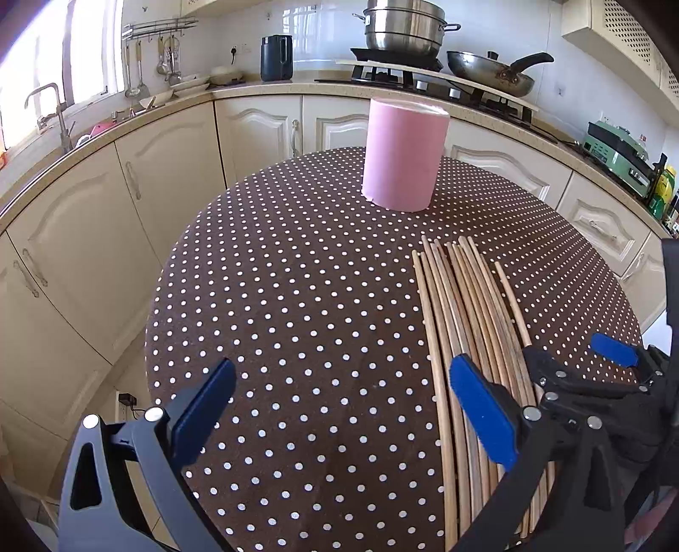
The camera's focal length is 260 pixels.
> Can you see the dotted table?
Yes
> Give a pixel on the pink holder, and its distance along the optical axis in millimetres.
(403, 157), 224 millimeters
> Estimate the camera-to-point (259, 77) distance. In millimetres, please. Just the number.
1093
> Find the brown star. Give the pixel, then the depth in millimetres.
Brown star not visible
